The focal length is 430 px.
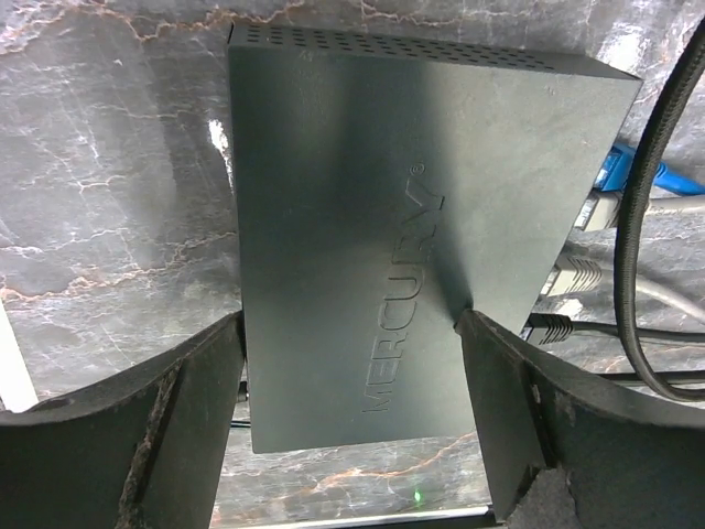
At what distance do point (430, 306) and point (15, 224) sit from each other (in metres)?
0.13

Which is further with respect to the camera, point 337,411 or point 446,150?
point 337,411

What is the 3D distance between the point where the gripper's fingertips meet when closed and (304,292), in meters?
0.03

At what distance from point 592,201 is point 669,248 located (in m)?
0.07

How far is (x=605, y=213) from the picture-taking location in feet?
0.48

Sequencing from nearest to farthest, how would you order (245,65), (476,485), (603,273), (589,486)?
(589,486) → (245,65) → (603,273) → (476,485)

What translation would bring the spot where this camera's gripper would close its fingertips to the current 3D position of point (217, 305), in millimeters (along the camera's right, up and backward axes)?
(-51, 4, -11)

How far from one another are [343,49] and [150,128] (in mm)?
59

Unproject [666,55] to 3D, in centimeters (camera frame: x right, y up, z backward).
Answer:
(9.2, 6.3, -12.8)

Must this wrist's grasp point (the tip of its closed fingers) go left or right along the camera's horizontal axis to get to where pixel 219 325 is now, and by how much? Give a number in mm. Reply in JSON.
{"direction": "left", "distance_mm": 39}

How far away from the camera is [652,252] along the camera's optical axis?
0.598 feet

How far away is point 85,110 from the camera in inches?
4.36

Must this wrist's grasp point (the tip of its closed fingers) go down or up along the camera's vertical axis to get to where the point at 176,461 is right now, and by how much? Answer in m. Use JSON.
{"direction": "down", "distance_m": 0.022}

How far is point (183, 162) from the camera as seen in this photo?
0.406 feet

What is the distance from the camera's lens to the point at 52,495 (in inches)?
2.27

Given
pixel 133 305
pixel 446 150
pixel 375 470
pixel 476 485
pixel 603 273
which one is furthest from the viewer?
pixel 476 485

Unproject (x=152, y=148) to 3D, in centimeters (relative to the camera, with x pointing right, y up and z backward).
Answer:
(-5.8, 3.3, -12.0)

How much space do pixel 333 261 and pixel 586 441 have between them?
0.08 meters

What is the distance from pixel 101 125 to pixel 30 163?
0.078ft

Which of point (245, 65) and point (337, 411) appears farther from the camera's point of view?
point (337, 411)

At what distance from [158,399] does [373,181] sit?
2.71 inches

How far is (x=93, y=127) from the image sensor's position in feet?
0.37

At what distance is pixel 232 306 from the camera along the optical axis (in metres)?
0.16

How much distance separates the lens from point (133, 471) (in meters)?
0.07

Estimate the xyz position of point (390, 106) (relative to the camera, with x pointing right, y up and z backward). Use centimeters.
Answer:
(0.7, 3.6, -9.8)

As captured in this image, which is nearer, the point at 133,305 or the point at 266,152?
the point at 266,152

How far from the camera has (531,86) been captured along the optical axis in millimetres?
101
